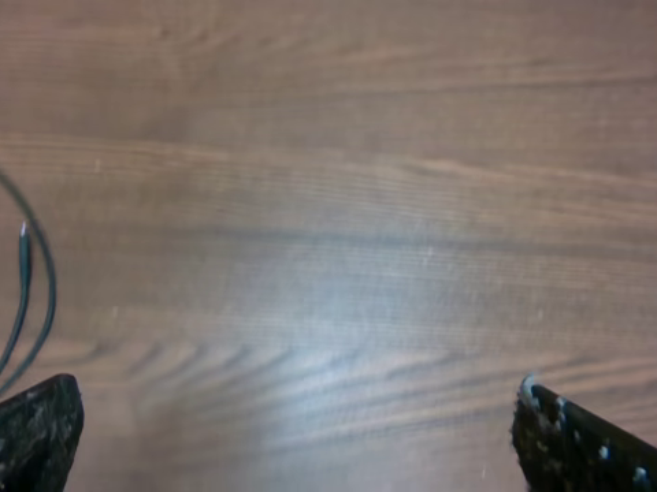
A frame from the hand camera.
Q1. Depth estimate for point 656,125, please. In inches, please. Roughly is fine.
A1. Approximately 17 inches.

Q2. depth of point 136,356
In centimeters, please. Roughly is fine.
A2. 30 centimeters from the camera.

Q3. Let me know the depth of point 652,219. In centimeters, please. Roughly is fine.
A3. Approximately 40 centimeters.

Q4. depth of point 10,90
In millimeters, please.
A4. Looks like 353 millimeters.

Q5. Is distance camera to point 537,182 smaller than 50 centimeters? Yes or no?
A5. yes

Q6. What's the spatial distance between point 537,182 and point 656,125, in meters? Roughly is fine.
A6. Best guess: 0.15 meters.

